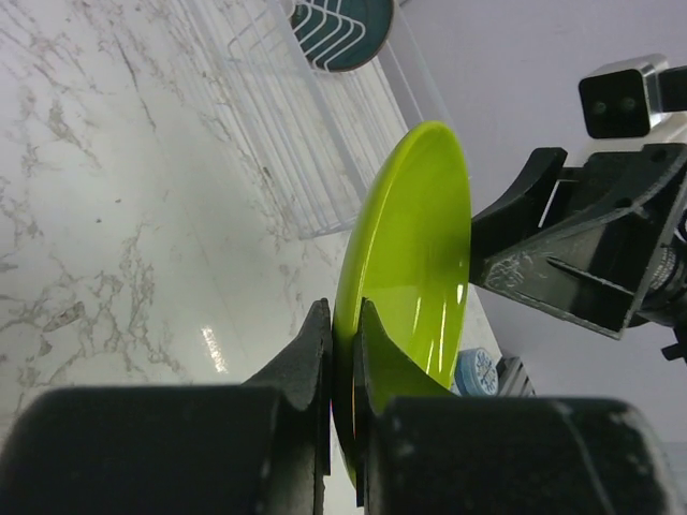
Give a pixel on a plate, and its distance along the optical axis in millimeters.
(413, 258), 206 mm
